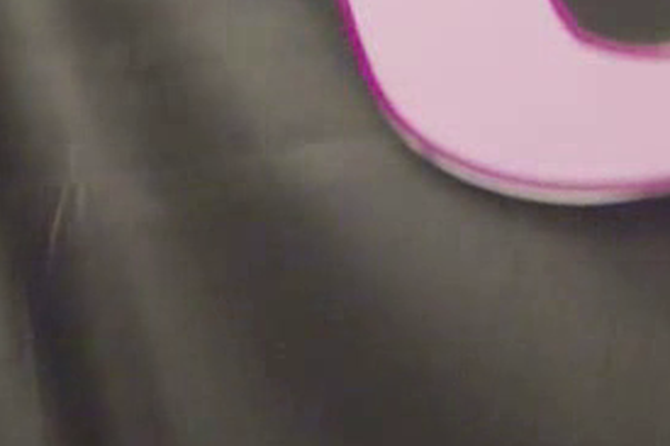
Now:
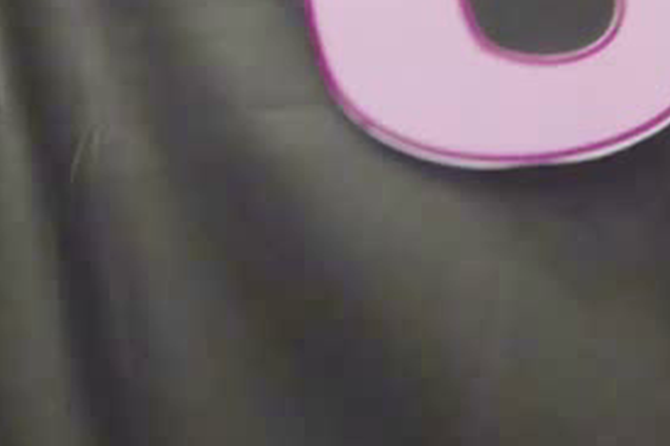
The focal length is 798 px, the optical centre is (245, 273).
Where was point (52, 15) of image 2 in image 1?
[15, 31]
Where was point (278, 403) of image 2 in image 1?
out of view
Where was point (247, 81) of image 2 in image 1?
[265, 97]
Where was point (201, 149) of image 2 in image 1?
[210, 191]
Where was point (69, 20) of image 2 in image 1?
[36, 35]
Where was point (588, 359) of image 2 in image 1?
out of view
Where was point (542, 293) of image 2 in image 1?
out of view
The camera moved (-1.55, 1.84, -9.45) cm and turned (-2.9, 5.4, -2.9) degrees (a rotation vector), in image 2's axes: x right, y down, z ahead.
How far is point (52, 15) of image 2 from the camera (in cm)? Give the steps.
Match in image 1: (15, 31)
Lens distortion: too large to triangulate
Depth ≈ 37.6 cm
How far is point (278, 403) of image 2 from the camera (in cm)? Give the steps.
Match in image 1: out of view, so can't triangulate
Depth ≈ 37.8 cm
